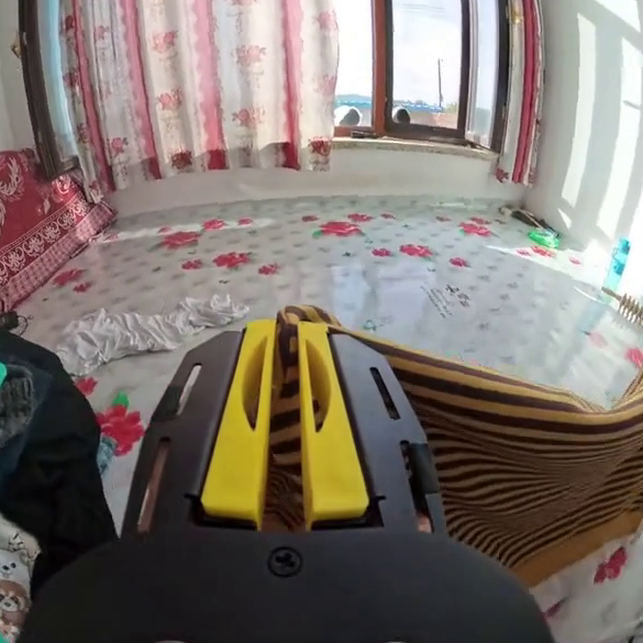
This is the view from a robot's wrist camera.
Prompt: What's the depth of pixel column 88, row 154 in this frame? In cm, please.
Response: I'd estimate 118.4 cm.

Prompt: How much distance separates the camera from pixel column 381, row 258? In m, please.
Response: Approximately 1.147 m.

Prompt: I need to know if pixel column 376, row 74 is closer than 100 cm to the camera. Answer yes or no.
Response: No

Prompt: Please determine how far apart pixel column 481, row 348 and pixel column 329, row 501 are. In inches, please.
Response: Best guess: 31.8 in.

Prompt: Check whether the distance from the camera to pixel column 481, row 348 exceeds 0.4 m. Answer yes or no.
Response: Yes

